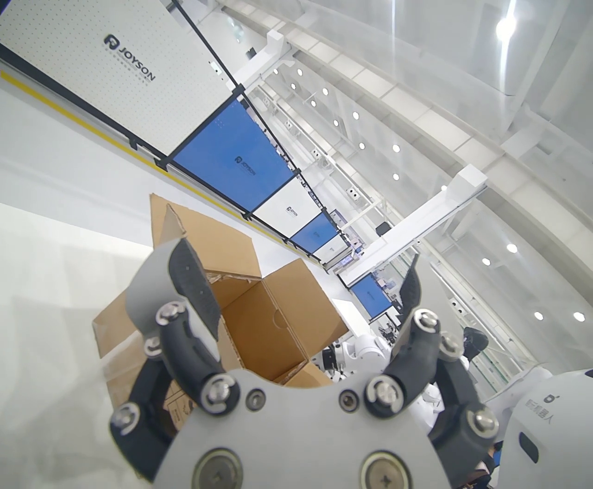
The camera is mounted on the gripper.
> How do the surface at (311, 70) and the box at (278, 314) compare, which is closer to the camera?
the box at (278, 314)
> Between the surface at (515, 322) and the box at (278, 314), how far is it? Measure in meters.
7.96 m
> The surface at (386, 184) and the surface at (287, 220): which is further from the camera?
the surface at (386, 184)
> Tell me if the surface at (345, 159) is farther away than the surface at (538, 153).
yes
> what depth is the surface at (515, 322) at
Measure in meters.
5.62 m
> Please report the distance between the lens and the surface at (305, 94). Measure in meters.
7.58 m
